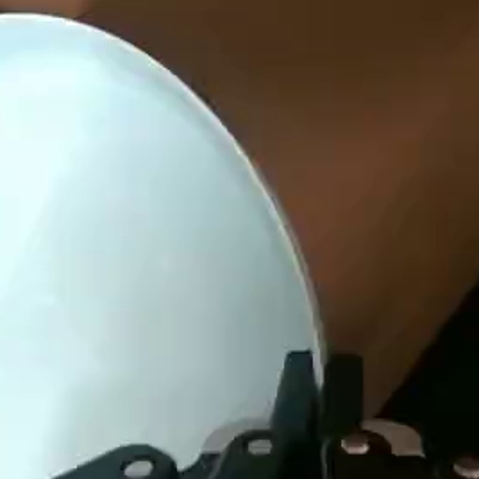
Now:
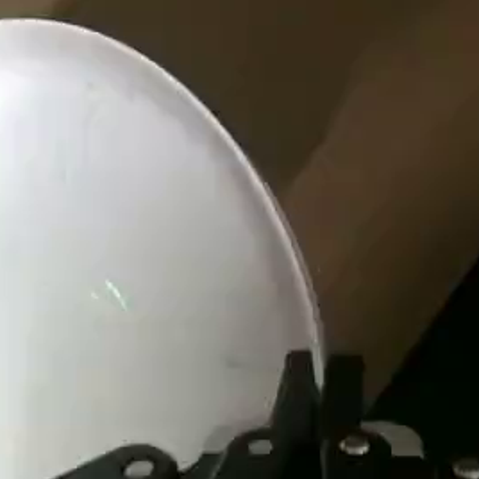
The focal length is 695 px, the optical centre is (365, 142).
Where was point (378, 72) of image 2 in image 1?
[370, 17]
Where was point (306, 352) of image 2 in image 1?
on the gripper
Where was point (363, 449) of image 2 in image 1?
on the gripper
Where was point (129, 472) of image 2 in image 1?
on the gripper
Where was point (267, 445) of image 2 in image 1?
on the gripper
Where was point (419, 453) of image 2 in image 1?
on the gripper
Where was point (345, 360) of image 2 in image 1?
on the gripper
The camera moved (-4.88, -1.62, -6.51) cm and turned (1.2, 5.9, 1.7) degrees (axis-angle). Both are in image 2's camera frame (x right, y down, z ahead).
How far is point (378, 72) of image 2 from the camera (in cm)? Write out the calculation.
In image 1: (370, 17)
Lens distortion: small
With the camera's turn undone = (370, 17) rotated by (-1.2, -5.9, -1.7) degrees = (295, 32)
Disparity in x = 295 − 378 = -83 px
Pixels from centre = 295 − 365 = -70 px
Depth = (focal length × move right − pixels from centre × move ahead) / disparity = (695 × (-4.88) − (-70) × (-6.51)) / (-83) = (-3391.6 − 455.7) / (-83) = -3847.3 / (-83) = 46.4 cm
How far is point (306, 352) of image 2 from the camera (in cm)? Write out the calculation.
In image 1: it moves with the camera, so can't triangulate
Depth by eye ≈ 14.5 cm
